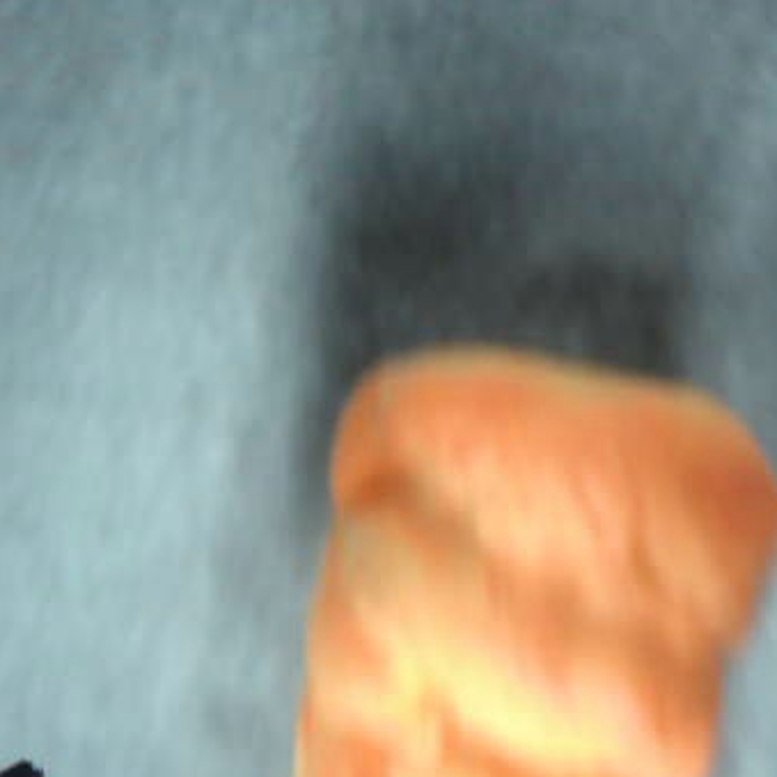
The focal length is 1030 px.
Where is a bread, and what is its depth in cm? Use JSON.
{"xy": [519, 720], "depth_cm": 12.1}
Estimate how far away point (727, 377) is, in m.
0.150
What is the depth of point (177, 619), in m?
0.176
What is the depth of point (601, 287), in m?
0.149
